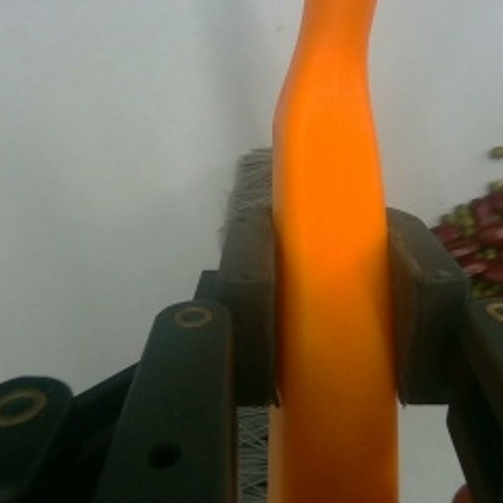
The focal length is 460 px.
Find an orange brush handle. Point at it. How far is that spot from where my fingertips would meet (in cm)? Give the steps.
Where the fingertips would meet: at (324, 286), depth ≈ 11.2 cm
Orange brush handle: at (334, 424), depth ≈ 8.3 cm
Ahead = object depth − fingertip depth = 8.3 − 11.2 = -2.9 cm
Right of the fingertips ≈ 0.0 cm
Down from the fingertips ≈ 2.3 cm
Distance = √(ahead² + right² + down²) = √((-2.9)² + 0.0² + 2.3²) = 3.7 cm
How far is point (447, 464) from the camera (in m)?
0.14
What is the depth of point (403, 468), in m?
0.14
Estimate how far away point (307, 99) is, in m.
0.09
